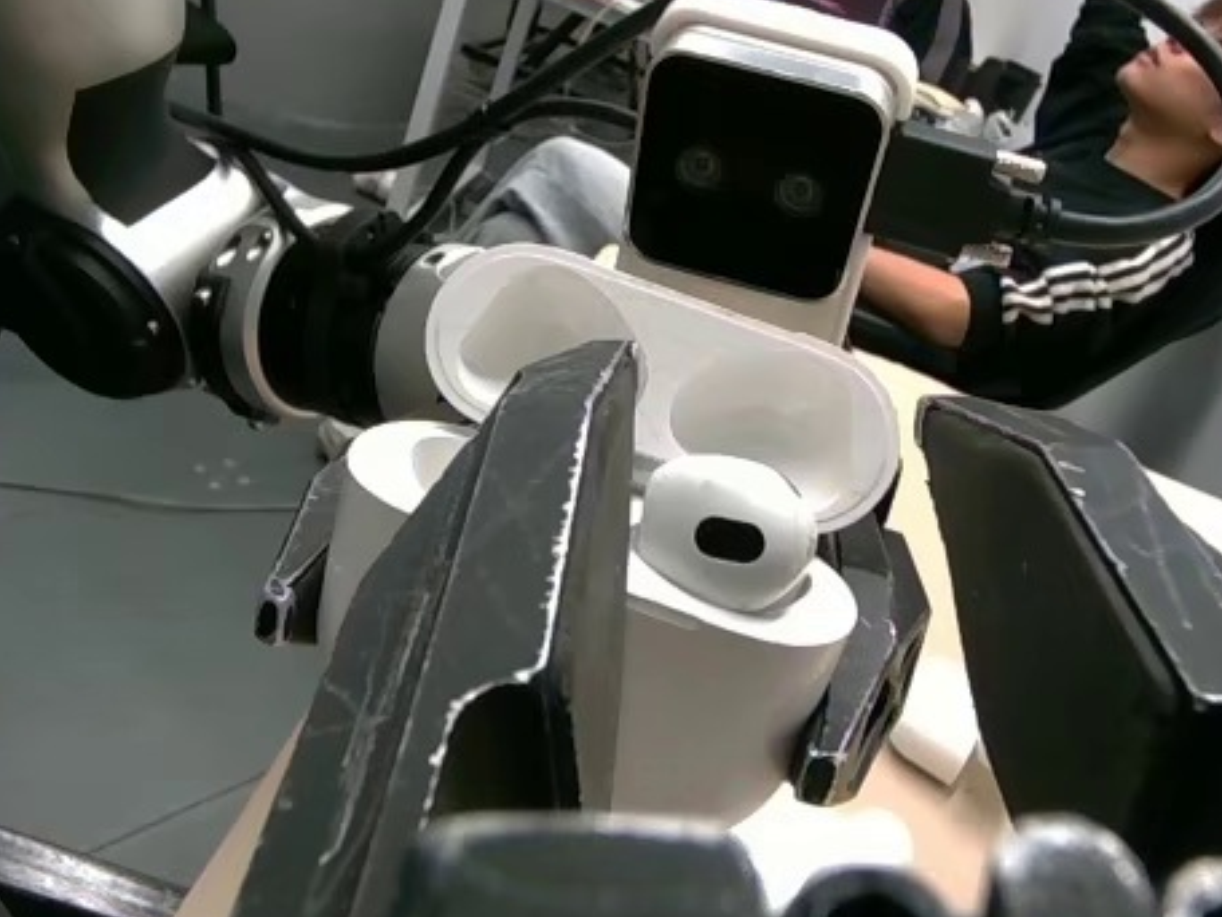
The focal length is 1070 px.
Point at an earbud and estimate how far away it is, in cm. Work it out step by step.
Location: (722, 532)
Edge pixels: (647, 488), (805, 568)
Size in pixels = √((805 - 647)² + (568 - 488)²) = 177 px
True size ≈ 2.0 cm
Distance from the camera = focal length × true size / size in pixels = 1070 × 2.0 / 177 = 12.1 cm
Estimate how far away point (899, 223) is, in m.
0.187
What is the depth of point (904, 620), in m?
0.140
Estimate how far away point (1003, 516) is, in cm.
8.2
